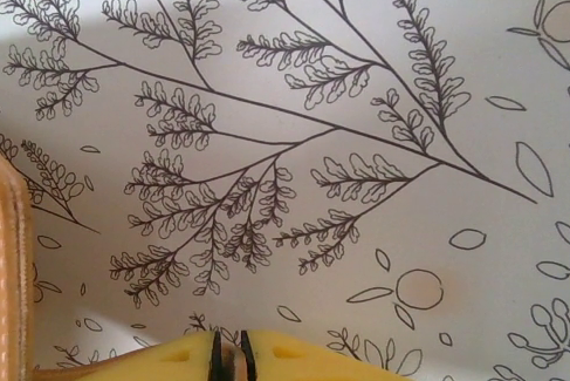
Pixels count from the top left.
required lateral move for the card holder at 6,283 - Left
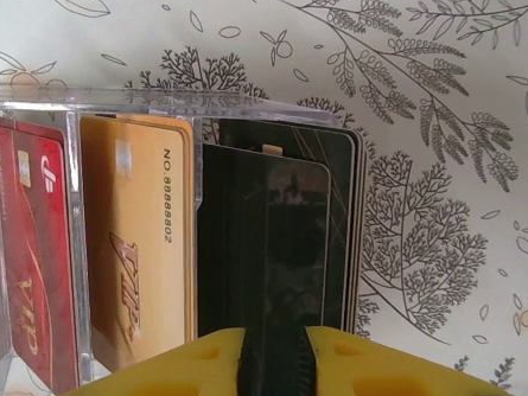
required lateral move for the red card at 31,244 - Left
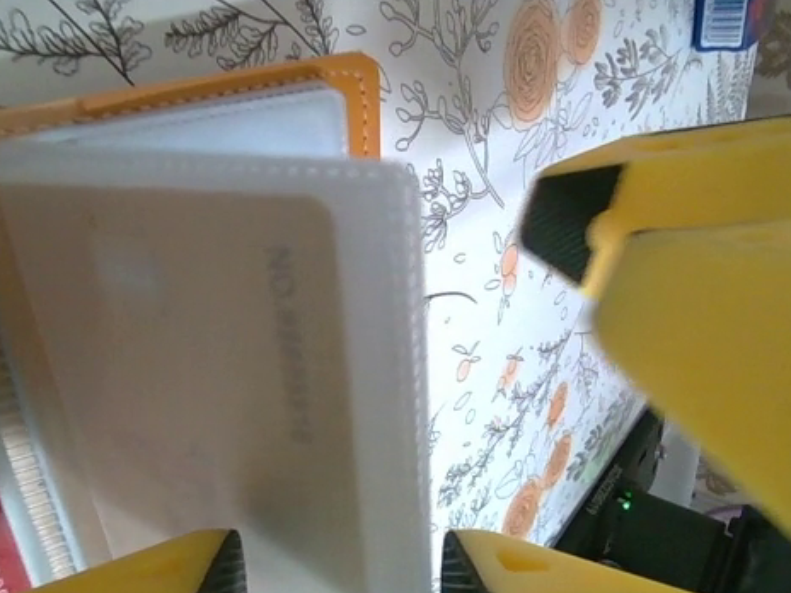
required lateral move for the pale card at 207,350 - Left
